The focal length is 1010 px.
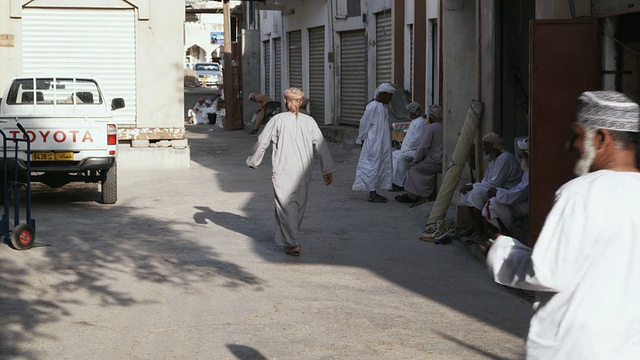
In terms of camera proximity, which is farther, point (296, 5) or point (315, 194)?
point (296, 5)

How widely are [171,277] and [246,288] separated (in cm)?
76

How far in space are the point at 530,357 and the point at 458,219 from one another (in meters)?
7.65

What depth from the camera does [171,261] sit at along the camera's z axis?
927 cm

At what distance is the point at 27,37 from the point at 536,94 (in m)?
12.4

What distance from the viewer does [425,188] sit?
1320cm

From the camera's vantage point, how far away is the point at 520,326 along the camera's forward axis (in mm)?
7020

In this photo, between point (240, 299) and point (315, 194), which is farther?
point (315, 194)

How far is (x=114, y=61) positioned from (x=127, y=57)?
0.82 feet

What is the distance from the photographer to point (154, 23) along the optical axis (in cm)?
1845

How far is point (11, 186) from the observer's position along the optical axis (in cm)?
972

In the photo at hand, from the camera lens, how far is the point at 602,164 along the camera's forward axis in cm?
313

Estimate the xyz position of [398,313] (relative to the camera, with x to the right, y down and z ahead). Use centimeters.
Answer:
(57, 97, 735)

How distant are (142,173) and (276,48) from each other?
14537mm

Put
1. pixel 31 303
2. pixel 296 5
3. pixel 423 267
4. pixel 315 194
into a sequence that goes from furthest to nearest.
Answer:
pixel 296 5, pixel 315 194, pixel 423 267, pixel 31 303

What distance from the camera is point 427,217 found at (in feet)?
39.7

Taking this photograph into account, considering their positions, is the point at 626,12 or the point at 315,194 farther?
the point at 315,194

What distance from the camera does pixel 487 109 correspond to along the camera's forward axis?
36.6 feet

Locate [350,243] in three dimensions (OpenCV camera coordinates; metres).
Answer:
(0.32, 0.66, 10.55)

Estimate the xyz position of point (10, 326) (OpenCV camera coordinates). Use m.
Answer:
(-2.08, 0.98, 6.77)

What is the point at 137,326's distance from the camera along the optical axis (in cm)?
688

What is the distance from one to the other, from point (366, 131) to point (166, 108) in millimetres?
5763

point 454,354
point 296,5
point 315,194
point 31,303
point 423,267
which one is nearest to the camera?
point 454,354
